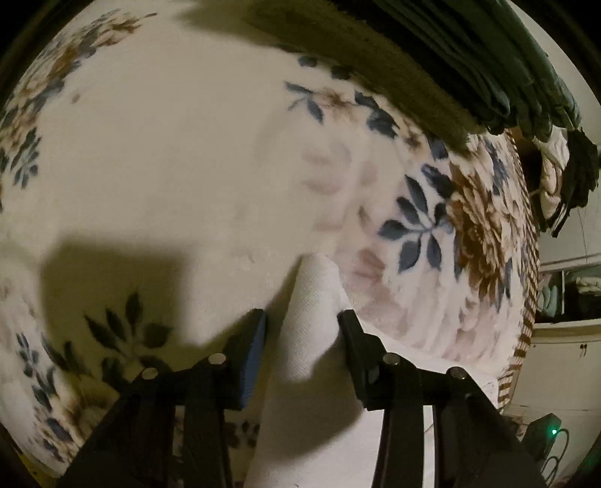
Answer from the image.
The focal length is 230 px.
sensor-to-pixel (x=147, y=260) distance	87 millimetres
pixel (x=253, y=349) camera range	83 millimetres
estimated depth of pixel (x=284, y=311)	107 millimetres
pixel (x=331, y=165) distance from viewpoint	118 millimetres
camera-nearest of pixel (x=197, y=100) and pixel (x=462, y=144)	pixel (x=197, y=100)
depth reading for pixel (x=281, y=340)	97 millimetres
